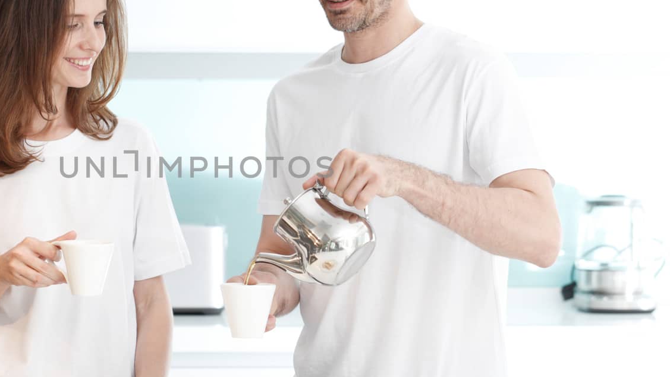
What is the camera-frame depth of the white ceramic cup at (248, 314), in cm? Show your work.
Edges: (241, 282), (241, 339)
Real span parallel to the image plane: about 8.1 cm
Apparent span = 339 - 282 = 57 px
Focal length: about 2360 px
Depth = focal length * real span / apparent span = 2360 * 8.1 / 57 = 335.4 cm
